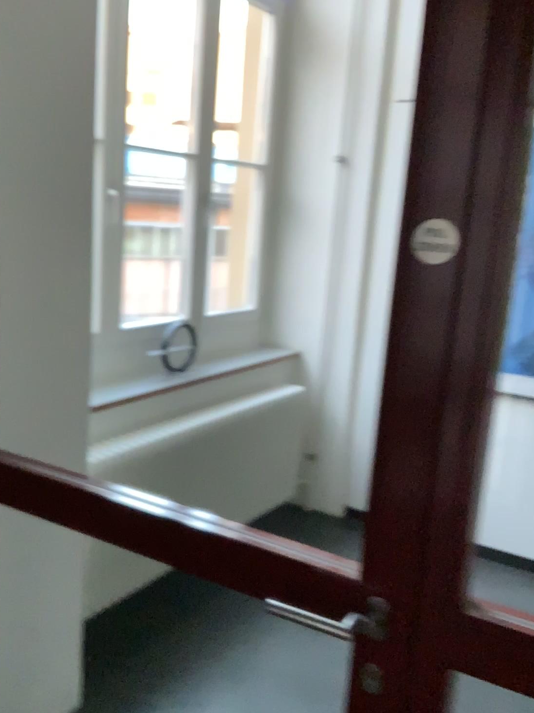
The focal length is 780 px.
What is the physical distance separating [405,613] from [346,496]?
2.93 metres

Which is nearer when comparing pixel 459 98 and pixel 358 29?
pixel 459 98

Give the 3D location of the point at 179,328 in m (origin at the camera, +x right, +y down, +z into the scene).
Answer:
(-0.41, -0.13, 3.62)

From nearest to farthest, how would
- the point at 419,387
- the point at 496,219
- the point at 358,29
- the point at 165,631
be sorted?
1. the point at 496,219
2. the point at 419,387
3. the point at 165,631
4. the point at 358,29

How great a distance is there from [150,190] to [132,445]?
207 cm

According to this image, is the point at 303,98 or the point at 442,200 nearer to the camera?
the point at 442,200

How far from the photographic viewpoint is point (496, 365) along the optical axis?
1.06m

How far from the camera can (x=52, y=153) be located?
203 centimetres

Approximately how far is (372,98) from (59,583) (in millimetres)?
2654

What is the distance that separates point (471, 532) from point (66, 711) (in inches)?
73.5

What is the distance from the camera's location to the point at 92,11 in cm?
206

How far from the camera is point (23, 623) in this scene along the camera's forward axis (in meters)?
2.22

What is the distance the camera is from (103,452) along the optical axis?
110 inches

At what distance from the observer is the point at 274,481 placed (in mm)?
3841

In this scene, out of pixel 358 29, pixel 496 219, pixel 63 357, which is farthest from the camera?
pixel 358 29

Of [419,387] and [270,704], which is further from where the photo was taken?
[270,704]

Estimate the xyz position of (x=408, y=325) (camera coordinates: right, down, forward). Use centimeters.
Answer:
(20, -4, 110)

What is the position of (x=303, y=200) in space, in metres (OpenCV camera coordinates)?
(0.19, -0.80, 4.10)

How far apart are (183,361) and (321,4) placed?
1899 mm

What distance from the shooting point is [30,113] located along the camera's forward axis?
1949 mm

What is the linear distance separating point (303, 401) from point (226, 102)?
164 centimetres

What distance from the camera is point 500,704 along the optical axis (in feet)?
8.65

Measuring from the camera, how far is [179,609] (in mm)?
3104
